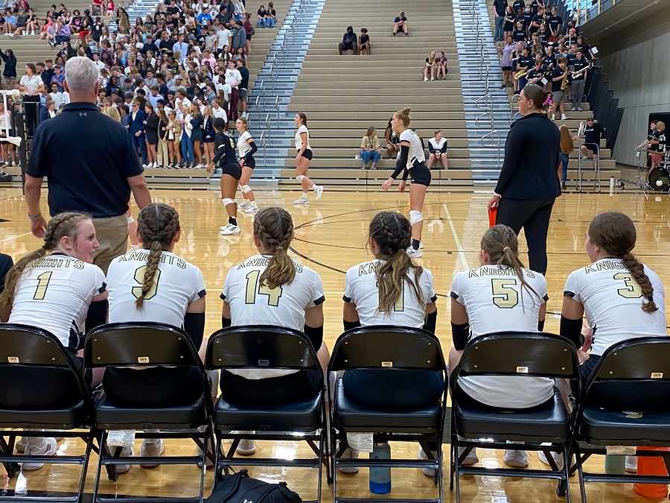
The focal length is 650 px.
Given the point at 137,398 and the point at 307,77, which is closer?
the point at 137,398

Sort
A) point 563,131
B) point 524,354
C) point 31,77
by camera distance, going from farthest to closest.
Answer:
point 31,77
point 563,131
point 524,354

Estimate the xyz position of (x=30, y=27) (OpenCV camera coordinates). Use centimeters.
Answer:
(-1071, -785, 2300)

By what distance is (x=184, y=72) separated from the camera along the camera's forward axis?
1762cm

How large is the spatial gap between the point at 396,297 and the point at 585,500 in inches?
41.8

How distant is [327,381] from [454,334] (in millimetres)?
600

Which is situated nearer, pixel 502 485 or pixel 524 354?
pixel 524 354

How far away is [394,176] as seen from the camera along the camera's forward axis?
23.9 ft

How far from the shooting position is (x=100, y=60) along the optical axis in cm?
1905

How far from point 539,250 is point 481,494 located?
8.82 ft

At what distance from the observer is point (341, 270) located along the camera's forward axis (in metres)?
6.88

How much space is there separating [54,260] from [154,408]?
0.82 m

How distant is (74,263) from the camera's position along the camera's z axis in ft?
9.45

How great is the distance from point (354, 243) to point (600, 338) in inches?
226

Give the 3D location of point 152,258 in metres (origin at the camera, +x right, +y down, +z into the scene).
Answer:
(-0.78, 0.03, 2.81)

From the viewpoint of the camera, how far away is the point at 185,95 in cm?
1636

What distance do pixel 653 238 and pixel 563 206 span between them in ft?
10.6

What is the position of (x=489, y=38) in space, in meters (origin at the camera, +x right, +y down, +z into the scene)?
(4.99, -6.87, 21.12)

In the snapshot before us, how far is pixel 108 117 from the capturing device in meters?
3.81

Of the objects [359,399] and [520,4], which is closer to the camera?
[359,399]

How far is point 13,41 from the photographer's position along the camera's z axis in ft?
73.4

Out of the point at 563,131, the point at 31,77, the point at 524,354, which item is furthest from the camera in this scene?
the point at 31,77

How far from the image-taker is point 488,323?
267 centimetres
